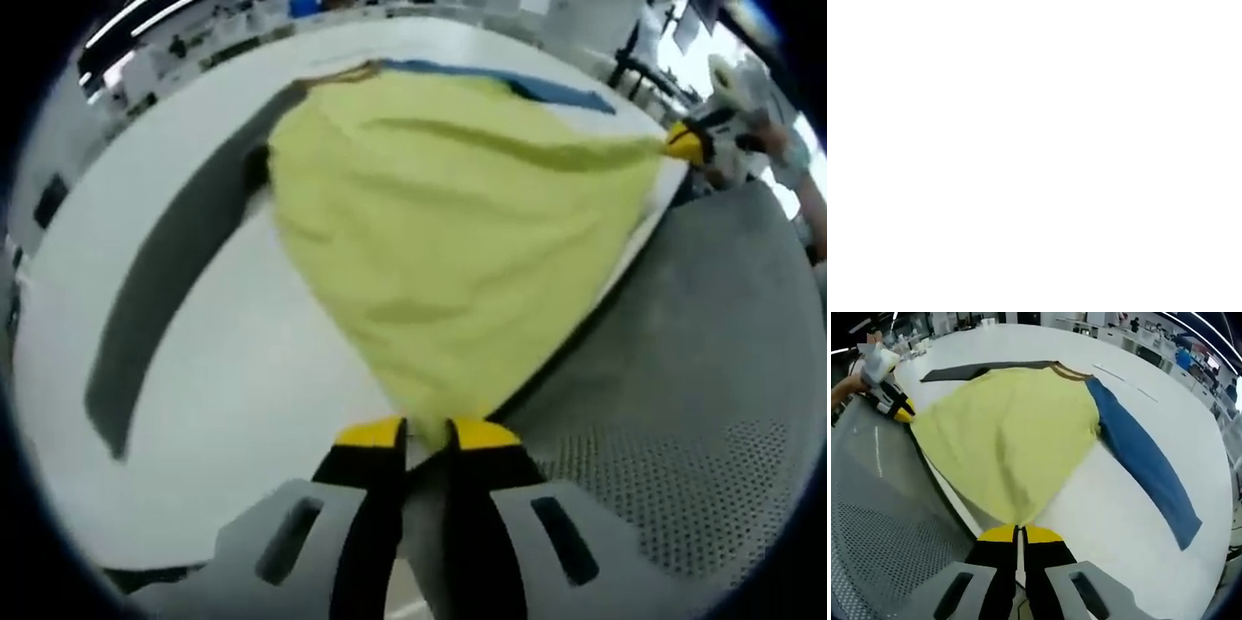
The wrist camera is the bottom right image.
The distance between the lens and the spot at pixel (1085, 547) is 0.17 m.
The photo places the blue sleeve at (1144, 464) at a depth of 0.23 m.
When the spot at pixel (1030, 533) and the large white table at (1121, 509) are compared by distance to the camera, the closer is the spot at pixel (1030, 533).
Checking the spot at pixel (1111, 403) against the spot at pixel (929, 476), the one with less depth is the spot at pixel (929, 476).
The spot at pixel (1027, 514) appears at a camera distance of 0.19 m.
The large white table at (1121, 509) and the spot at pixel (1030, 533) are 0.16 m apart.
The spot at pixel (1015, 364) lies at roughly 0.41 m from the camera.
